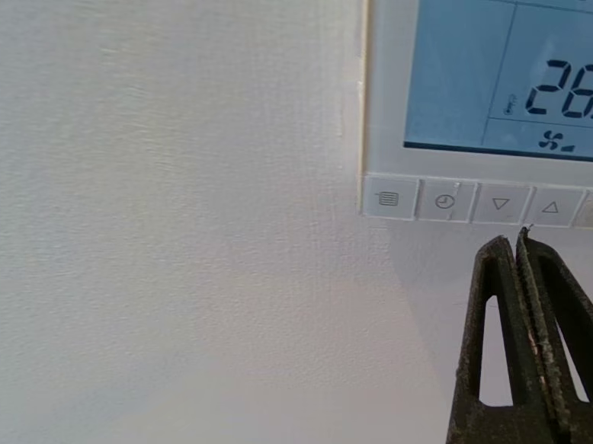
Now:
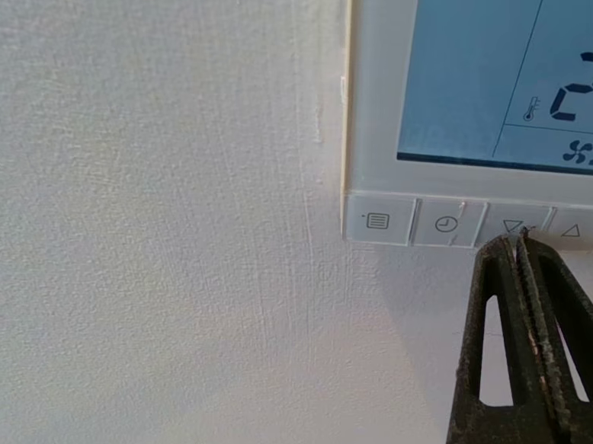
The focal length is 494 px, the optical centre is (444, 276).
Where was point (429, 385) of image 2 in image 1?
[436, 354]
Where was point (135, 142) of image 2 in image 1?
[194, 136]
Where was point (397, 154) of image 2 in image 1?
[404, 143]
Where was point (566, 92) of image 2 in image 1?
[537, 91]
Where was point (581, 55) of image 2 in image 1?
[547, 62]
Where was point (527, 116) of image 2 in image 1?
[507, 111]
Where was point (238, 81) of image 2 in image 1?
[277, 86]
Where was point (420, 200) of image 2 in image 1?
[422, 181]
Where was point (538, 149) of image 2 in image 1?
[518, 138]
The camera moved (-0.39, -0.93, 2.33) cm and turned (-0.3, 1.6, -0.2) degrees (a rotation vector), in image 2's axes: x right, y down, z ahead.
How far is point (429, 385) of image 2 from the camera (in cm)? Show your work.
In image 1: (436, 354)
Lens distortion: small
With the camera's turn undone = (436, 354) rotated by (0.3, -1.6, 0.2) degrees = (422, 351)
Parallax in y = 351 − 385 = -34 px
Pixels from centre = 351 − 276 = 75 px
Depth = (focal length × move down − pixels from centre × move ahead) ÷ parallax = (494 × (-0.93) − 75 × 2.33) ÷ (-34) = (-459.42 − 174.75) ÷ (-34) = -634.17 ÷ (-34) = 18.7 cm
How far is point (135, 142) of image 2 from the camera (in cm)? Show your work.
In image 1: (194, 136)
Lens distortion: small
With the camera's turn undone = (194, 136) rotated by (0.3, -1.6, 0.2) degrees = (177, 130)
Parallax in x = 177 − 135 = 42 px
Pixels from centre = 177 − 444 = -267 px
Depth = (focal length × move right − pixels from centre × move ahead) ÷ parallax = (494 × (-0.39) − (-267) × 2.33) ÷ 42 = (-192.66 − (-622.11)) ÷ 42 = 429.45 ÷ 42 = 10.2 cm
